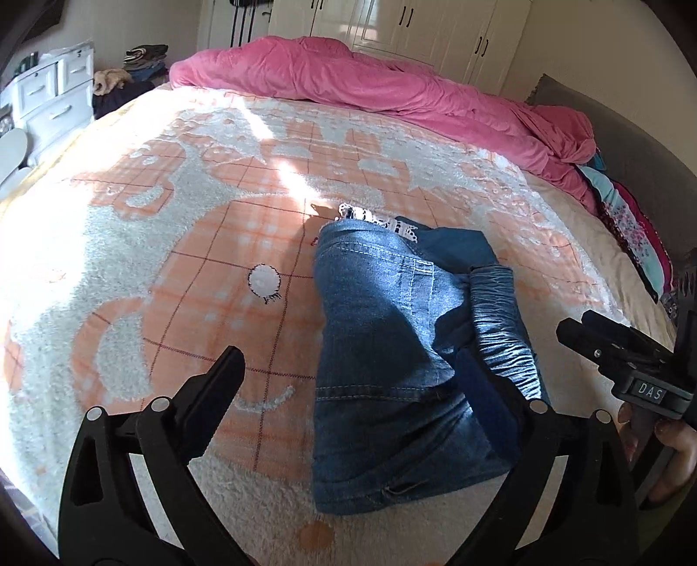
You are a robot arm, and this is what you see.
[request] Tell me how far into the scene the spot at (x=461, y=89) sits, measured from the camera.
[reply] 25.7 inches
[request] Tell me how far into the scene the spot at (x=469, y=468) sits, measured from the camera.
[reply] 3.6 inches
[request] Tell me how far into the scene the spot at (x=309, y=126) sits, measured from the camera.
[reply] 17.2 inches
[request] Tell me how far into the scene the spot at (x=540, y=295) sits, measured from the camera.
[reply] 10.3 inches
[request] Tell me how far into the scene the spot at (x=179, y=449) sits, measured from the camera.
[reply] 2.0 inches
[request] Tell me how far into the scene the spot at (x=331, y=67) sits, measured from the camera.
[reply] 22.4 inches
